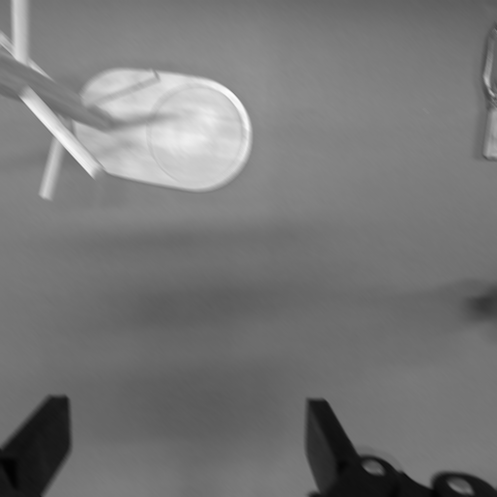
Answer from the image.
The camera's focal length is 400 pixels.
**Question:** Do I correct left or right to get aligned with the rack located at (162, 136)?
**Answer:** Left.

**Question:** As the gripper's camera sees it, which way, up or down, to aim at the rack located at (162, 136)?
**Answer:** Up.

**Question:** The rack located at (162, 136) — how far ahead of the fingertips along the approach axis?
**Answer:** 340 millimetres.

